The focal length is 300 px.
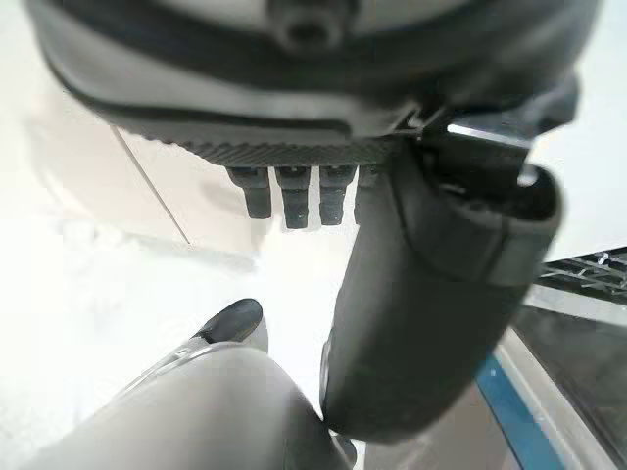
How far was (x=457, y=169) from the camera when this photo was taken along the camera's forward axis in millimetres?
46

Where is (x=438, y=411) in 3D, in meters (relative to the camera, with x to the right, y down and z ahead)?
(0.025, 0.036, 0.066)

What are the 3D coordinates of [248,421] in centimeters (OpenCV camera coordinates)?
(-1.8, 4.0, 6.9)

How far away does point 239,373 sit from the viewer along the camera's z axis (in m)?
0.080

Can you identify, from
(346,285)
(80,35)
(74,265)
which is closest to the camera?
(80,35)

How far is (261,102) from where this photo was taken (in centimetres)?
4.6

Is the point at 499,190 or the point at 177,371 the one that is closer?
the point at 499,190

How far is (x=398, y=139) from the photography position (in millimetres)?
51

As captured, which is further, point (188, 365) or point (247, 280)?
point (247, 280)

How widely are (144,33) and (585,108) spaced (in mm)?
138

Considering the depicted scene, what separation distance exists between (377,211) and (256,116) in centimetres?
2.5

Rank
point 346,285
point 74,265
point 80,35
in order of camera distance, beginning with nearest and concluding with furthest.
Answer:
point 80,35 → point 346,285 → point 74,265

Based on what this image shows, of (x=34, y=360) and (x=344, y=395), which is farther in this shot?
(x=34, y=360)

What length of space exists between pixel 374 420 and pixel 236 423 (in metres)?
0.031

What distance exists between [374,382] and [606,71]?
124 millimetres

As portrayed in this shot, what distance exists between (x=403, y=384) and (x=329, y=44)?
61 millimetres

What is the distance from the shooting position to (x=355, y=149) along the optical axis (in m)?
0.056

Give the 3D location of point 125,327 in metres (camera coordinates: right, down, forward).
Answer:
(-0.387, 0.152, 0.576)

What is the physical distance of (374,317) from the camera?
5.3 centimetres

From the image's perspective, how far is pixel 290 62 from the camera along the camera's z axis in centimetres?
4.1

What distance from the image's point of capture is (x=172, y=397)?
0.224 feet

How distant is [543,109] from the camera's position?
0.061 metres

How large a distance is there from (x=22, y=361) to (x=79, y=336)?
129 mm
